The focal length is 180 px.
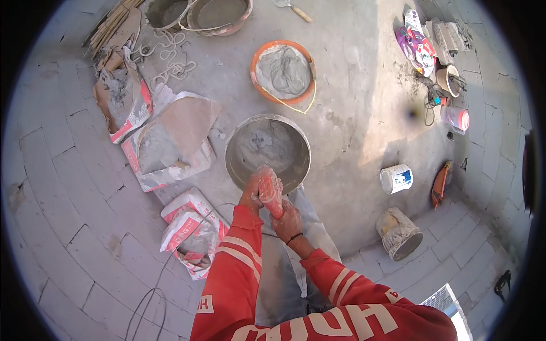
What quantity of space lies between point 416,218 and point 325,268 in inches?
56.26

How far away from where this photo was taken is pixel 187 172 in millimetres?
903

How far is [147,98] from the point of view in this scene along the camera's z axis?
763 mm

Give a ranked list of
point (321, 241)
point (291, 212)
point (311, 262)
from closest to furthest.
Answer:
point (311, 262)
point (291, 212)
point (321, 241)

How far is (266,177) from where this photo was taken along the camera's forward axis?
502mm

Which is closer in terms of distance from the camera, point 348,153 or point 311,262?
point 311,262

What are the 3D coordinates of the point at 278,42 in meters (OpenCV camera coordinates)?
(0.038, -0.538, 0.567)

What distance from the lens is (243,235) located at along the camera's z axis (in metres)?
0.39

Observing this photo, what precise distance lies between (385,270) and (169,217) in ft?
5.61

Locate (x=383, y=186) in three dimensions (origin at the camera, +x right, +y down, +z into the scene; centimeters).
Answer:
(80.5, 8.9, 103.4)

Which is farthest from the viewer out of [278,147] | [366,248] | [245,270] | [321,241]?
[366,248]

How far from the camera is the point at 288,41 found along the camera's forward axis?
0.56 meters

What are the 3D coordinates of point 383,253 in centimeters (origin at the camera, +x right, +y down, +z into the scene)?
(103.1, 72.2, 120.9)

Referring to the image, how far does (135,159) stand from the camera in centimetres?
83.3

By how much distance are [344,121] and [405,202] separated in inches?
37.02

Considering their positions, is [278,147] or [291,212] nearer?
[291,212]

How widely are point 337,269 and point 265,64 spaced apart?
0.77 metres

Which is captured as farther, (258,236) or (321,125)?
(321,125)

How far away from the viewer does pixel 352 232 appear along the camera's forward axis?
49.94 inches

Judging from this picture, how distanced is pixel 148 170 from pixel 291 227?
96.2 centimetres

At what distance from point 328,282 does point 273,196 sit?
267 millimetres

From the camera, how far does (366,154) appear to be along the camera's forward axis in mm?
1001

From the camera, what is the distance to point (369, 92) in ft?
2.70
